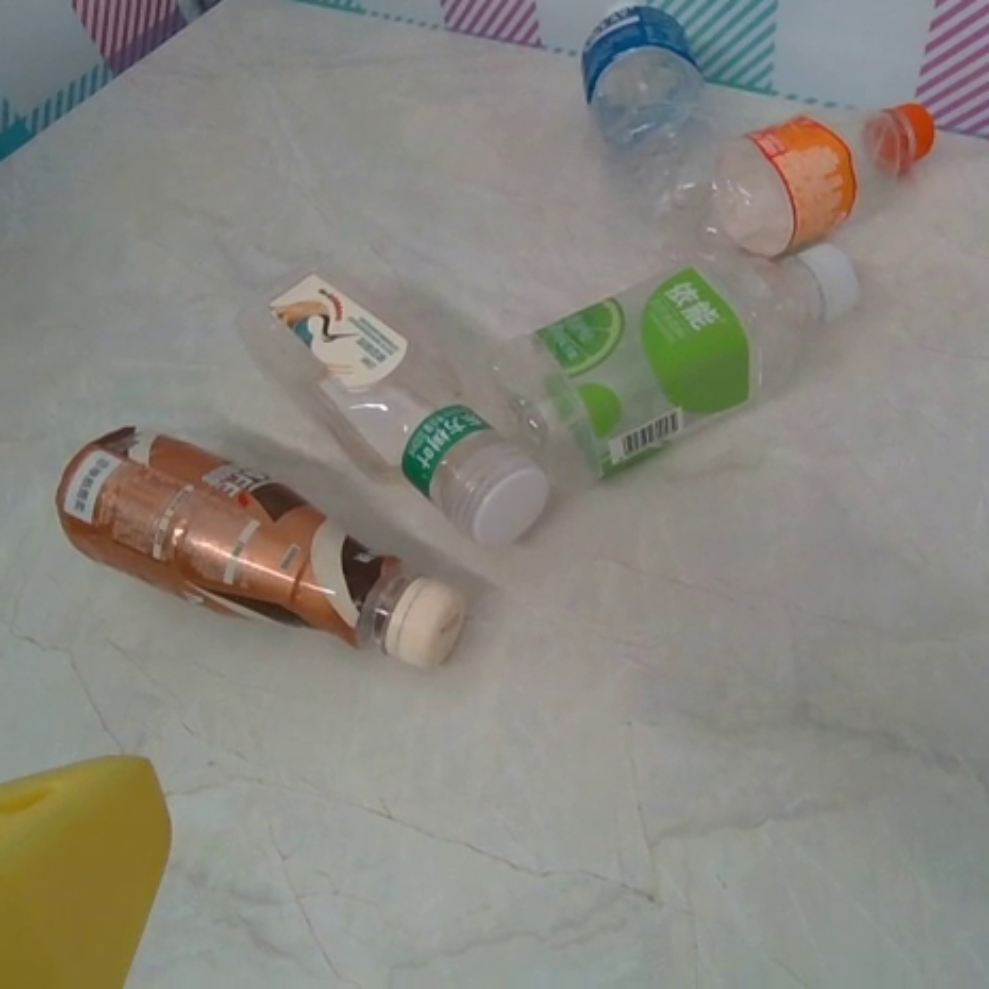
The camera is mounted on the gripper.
**When pixel columns are numbered from the right, which object has the smaller column index, the green-label bottle at pixel (673, 351) or the white-capped bottle at pixel (394, 392)?**
the green-label bottle

**In a copy of this image mirrored left-to-right, is the green-label bottle at pixel (673, 351) to the right or left of the copper bottle at pixel (237, 545)?**
left

**Suppose the lens faces north horizontally: is the copper bottle at pixel (237, 545) more to the east or west of the image centre?**
west

